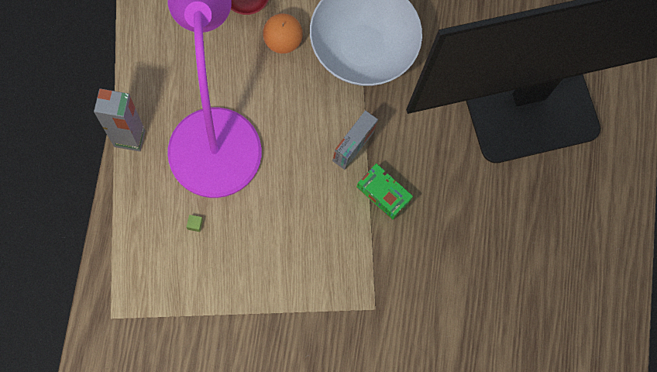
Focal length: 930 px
lens-to-spot at pixel (598,9) distance ... 1.25 metres
the monitor near (534,67) distance from viewpoint ... 1.42 metres
camera range to the spot at pixel (417,180) ... 1.62 metres
the spot at pixel (499,29)/the box near (355,139) farther from lens ... The box near (355,139)
measured depth of the bowl near (366,39) ... 1.67 metres
camera-to-spot at pixel (213,335) distance ... 1.53 metres
the spot at pixel (483,279) camera range ... 1.58 metres
